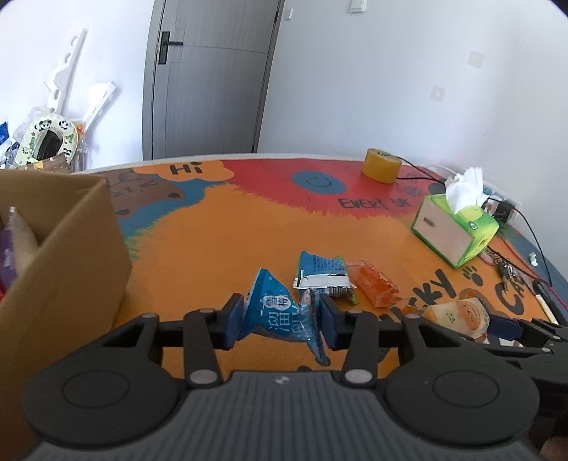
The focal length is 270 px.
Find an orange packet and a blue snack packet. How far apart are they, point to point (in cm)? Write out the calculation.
Orange packet: at (373, 284), depth ≈ 22.5 cm
Blue snack packet: at (284, 316), depth ≈ 13.1 cm
Difference across the image ≈ 8.0 cm
Depth difference = 22.5 - 13.1 = 9.4 cm
Distance = sqrt(difference across the image^2 + depth difference^2) = sqrt(8.0^2 + 9.4^2) = 12.3 cm
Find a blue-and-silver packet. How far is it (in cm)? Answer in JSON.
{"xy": [321, 275], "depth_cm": 21.9}
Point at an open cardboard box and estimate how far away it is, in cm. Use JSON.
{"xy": [64, 270], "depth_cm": 9.3}
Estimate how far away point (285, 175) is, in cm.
43.6
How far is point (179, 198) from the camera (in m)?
0.32
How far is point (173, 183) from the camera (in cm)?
34.9
